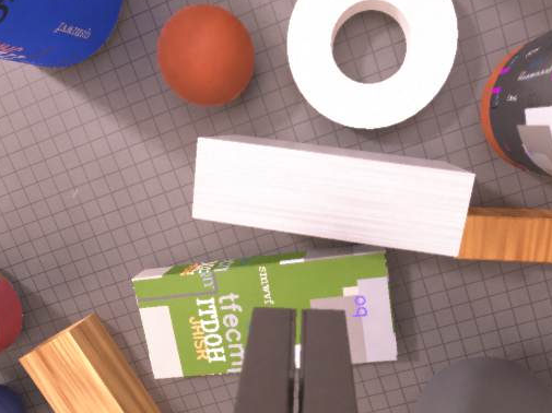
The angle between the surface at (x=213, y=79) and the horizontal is 39 degrees.
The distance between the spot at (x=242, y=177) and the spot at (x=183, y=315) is 91 millimetres.
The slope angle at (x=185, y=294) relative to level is 0 degrees.
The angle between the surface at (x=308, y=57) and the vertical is 90 degrees.
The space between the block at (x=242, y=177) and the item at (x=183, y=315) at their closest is 11 millimetres.
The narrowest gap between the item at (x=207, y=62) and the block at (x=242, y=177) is 13 millimetres.
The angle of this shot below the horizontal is 77 degrees.
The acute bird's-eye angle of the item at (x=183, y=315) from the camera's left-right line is 9 degrees.
